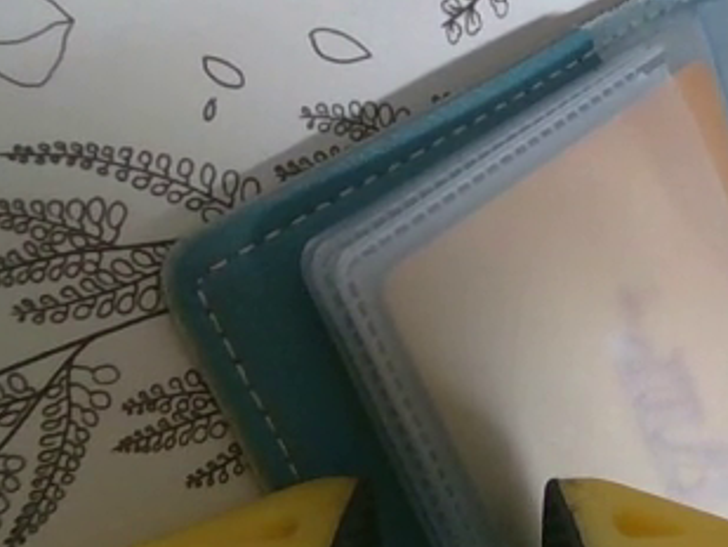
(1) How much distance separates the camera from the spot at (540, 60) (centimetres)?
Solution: 10.6 cm
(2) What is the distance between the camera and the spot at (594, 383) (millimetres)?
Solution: 106 mm
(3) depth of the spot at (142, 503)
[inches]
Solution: 3.6 in
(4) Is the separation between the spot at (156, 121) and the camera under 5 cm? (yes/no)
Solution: no
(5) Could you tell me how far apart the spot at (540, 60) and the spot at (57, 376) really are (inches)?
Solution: 2.5 in
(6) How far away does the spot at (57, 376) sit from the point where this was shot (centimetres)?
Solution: 8.7 cm
